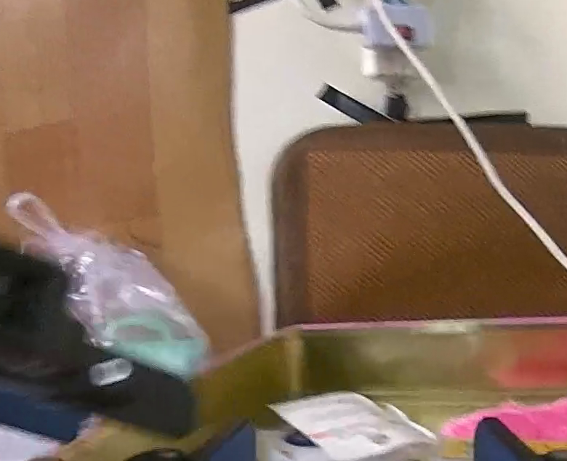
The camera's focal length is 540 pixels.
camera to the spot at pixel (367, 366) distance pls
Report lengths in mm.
400 millimetres.
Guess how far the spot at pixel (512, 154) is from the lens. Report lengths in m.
0.474 metres.
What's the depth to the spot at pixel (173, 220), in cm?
50.9 centimetres.
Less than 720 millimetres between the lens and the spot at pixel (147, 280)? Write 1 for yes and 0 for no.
1
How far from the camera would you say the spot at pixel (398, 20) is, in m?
0.440 metres.
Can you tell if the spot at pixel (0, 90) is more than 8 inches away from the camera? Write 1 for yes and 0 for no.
1
